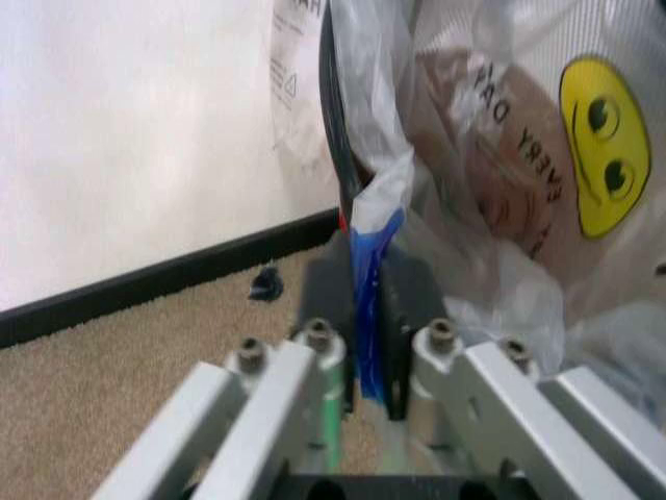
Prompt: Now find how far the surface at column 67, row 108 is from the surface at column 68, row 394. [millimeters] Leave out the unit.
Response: 280

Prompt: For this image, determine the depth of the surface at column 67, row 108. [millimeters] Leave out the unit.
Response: 353

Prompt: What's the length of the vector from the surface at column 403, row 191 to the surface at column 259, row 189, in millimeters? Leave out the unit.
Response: 386

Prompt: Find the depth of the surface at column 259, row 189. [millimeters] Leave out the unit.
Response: 492

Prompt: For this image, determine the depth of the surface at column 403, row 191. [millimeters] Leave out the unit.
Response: 133

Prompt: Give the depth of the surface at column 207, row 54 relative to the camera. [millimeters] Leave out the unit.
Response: 373

